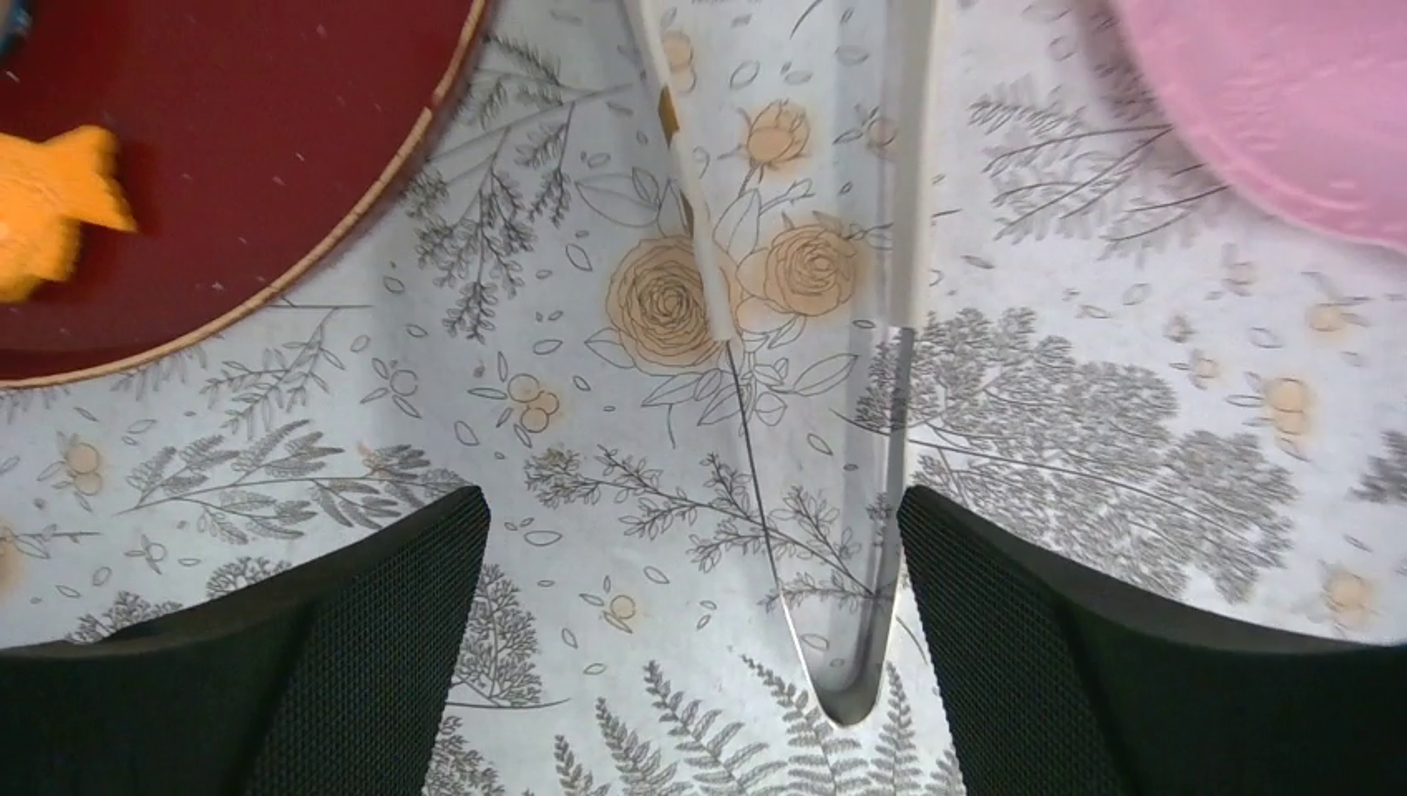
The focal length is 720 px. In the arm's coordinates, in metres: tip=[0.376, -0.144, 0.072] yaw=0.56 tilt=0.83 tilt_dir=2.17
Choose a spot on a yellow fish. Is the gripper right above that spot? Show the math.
Yellow fish: pixel (60, 191)
Where the gripper would land: (707, 460)
Offset right in the image ≈ -0.183 m
Offset up in the image ≈ 0.076 m
Image right, in the arm's axes = (cos(yaw), sin(yaw)) = (cos(0.56), sin(0.56)) = (0.847, 0.531)
Image up, in the arm's axes = (-sin(yaw), cos(yaw)) = (-0.531, 0.847)
Move = offset right × image right + offset up × image up = -0.183 × (0.847, 0.531) + 0.076 × (-0.531, 0.847) = (-0.195, -0.033) m
Target = tip + move = (0.376, -0.144) + (-0.195, -0.033) = (0.181, -0.177) m
Length of the move = √((-0.195)² + (-0.033)²) = 0.198 m
Lined up (within 0.02 m)? 0.198 ≥ 0.02, so no
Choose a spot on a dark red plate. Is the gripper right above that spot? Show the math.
Dark red plate: pixel (271, 100)
Where the gripper would land: (707, 460)
Offset right in the image ≈ -0.129 m
Offset up in the image ≈ 0.105 m
Image right, in the arm's axes = (cos(yaw), sin(yaw)) = (cos(0.56), sin(0.56)) = (0.847, 0.531)
Image up, in the arm's axes = (-sin(yaw), cos(yaw)) = (-0.531, 0.847)
Move = offset right × image right + offset up × image up = -0.129 × (0.847, 0.531) + 0.105 × (-0.531, 0.847) = (-0.165, 0.020) m
Target = tip + move = (0.376, -0.144) + (-0.165, 0.020) = (0.211, -0.124) m
Length of the move = √((-0.165)² + 0.020²) = 0.166 m
Lined up (within 0.02 m)? 0.166 ≥ 0.02, so no
